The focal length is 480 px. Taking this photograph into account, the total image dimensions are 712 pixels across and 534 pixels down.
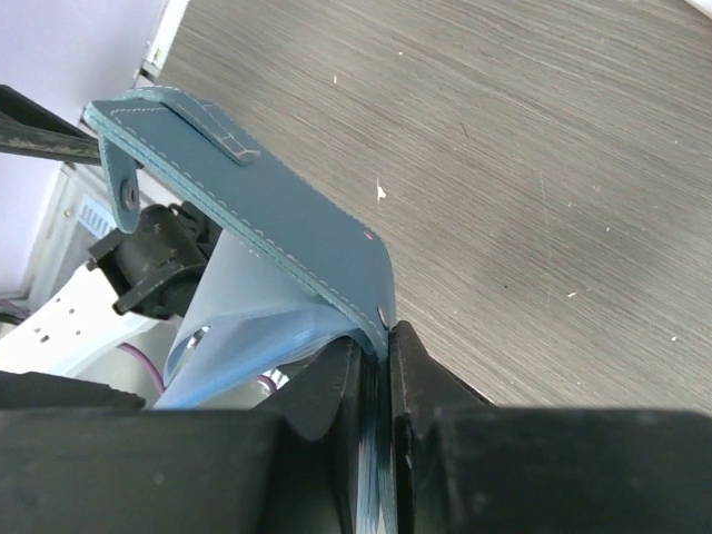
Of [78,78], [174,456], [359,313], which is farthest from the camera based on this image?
[78,78]

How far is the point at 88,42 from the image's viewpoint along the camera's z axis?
0.588 m

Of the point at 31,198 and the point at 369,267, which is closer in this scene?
the point at 369,267

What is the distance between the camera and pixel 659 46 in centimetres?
34.3

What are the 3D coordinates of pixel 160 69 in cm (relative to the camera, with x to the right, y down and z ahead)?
(-23.3, -23.6, 58.9)

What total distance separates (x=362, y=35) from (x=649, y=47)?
0.803 feet

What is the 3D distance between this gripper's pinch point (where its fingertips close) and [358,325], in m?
0.039

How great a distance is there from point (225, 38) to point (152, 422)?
0.570 m

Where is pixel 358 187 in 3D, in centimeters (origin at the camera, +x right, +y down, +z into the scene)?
(0.3, -7.5, 45.9)

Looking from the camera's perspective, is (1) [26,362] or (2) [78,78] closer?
(1) [26,362]

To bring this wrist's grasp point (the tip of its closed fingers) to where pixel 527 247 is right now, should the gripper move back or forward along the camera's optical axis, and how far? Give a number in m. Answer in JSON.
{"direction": "forward", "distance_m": 0.241}

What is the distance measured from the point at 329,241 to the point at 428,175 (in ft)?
1.065

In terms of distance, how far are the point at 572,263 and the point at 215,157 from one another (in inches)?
13.05

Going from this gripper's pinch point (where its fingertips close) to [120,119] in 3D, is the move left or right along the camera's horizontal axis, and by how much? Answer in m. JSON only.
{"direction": "left", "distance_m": 0.057}

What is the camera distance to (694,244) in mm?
336

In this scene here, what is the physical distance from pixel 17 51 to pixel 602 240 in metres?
0.622

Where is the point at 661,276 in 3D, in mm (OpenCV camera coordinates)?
(230, 7, 346)

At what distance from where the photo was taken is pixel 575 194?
37.2cm

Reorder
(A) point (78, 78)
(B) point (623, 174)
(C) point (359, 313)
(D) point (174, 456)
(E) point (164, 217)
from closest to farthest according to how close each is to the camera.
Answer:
1. (D) point (174, 456)
2. (C) point (359, 313)
3. (B) point (623, 174)
4. (E) point (164, 217)
5. (A) point (78, 78)

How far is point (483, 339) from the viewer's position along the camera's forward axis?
40.9 cm

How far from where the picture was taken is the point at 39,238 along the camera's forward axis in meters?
0.679

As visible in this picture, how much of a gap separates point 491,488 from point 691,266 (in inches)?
15.20

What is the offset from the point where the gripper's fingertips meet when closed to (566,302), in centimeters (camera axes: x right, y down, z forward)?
(16.4, 0.8, 22.8)

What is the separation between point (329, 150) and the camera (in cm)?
47.2

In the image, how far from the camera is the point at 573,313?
0.375 m

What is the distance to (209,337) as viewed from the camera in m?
0.124

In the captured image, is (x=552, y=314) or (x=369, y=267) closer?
(x=369, y=267)
